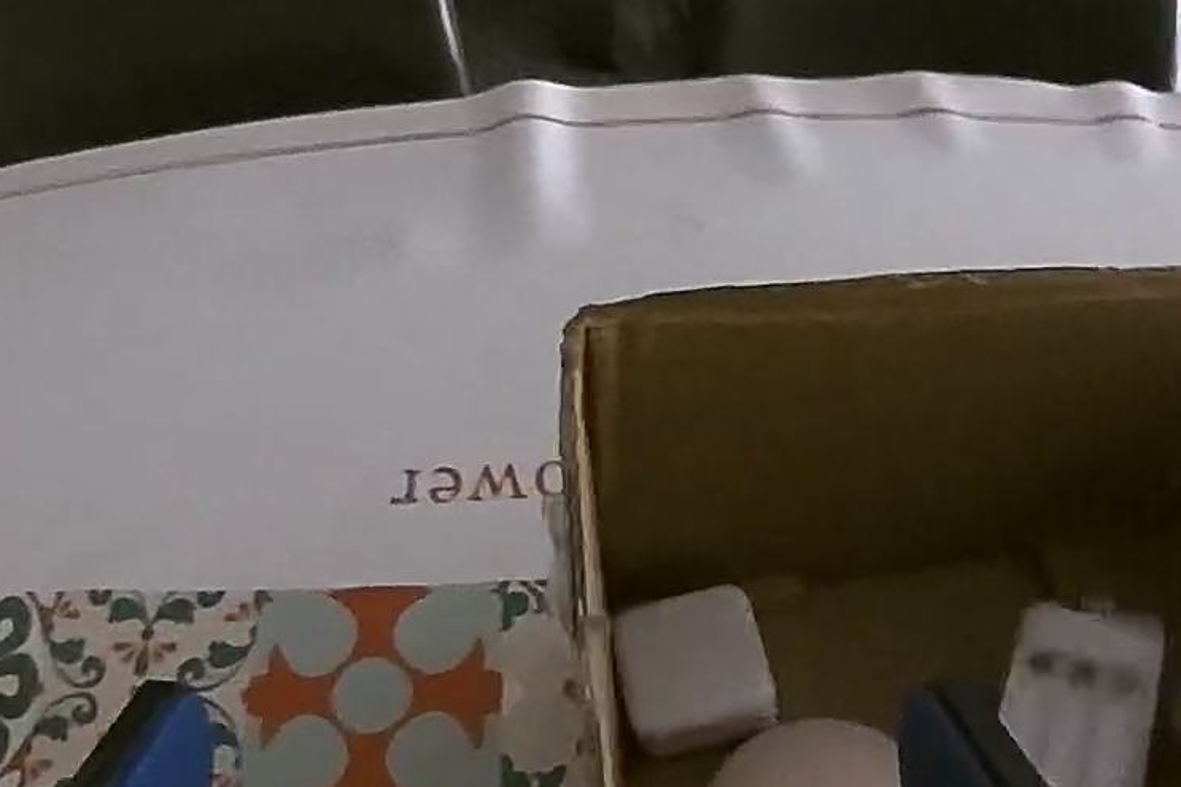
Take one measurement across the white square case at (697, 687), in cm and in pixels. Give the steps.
Real size ~ 4.7 cm
Opposite edges: (675, 597), (712, 745)
Apparent size = sqrt((712 - 675)**2 + (745 - 597)**2) = 153 px
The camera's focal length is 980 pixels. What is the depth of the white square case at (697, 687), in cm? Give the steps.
Depth = focal length * real size / apparent size = 980 * 4.7 / 153 = 30.1 cm
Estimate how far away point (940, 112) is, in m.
0.490
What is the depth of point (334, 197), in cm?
48.5
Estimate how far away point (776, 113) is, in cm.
49.6
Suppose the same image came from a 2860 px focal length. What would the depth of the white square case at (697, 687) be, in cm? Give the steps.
Depth = focal length * real size / apparent size = 2860 * 4.7 / 153 = 87.9 cm
